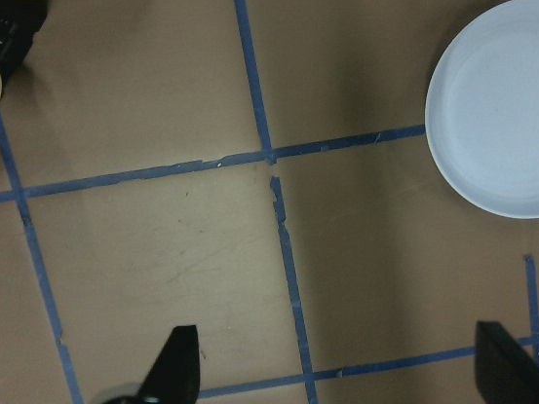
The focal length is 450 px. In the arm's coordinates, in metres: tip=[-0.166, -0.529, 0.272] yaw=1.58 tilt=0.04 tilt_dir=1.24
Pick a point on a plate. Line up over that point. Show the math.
Plate: pixel (517, 104)
Where the gripper would land: (302, 194)
Gap right in the image: about 0.205 m
Gap up in the image: about 0.082 m
Image right, in the arm's axes = (cos(yaw), sin(yaw)) = (cos(1.58), sin(1.58)) = (-0.009, 1.000)
Image up, in the arm's axes = (-sin(yaw), cos(yaw)) = (-1.000, -0.009)
Move = gap right * image right + gap up * image up = 0.205 * (-0.009, 1.000) + 0.082 * (-1.000, -0.009) = (-0.084, 0.204) m
New position = tip + move = (-0.166, -0.529) + (-0.084, 0.204) = (-0.250, -0.325) m
Distance to move = sqrt((-0.084)^2 + 0.204^2) = 0.221 m
Already lined up (within 0.02 m)? 0.221 >= 0.02, so no
